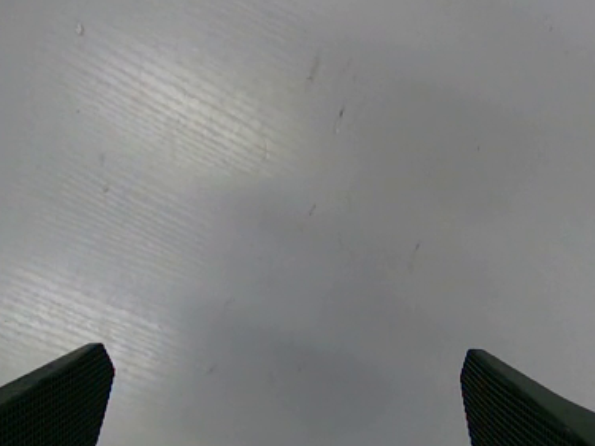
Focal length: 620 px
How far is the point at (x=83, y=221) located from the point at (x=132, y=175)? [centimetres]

3.6 centimetres.

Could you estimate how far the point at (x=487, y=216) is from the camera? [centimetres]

35.6 centimetres.

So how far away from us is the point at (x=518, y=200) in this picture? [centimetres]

35.7 centimetres.

